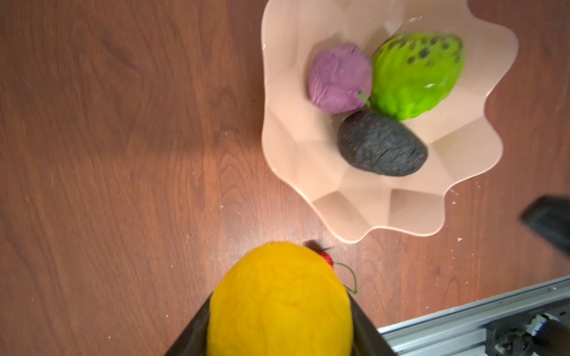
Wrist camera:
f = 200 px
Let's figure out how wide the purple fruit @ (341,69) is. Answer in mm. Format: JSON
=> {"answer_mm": 54}
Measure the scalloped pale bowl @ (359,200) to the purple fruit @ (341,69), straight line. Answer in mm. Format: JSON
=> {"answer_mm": 120}
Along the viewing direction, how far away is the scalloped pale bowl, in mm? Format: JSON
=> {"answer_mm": 212}
